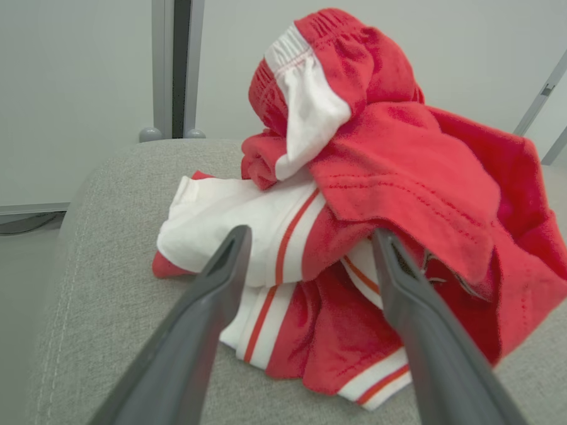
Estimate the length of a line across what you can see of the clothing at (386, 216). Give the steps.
True size ≈ 14.6 cm
Opposite edges: (271, 375), (460, 116)
Size in the image = sqrt((460 - 271)^2 + (375 - 116)^2) = 321 px
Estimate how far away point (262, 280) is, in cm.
13.3
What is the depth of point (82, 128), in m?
0.521
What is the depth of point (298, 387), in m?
0.147
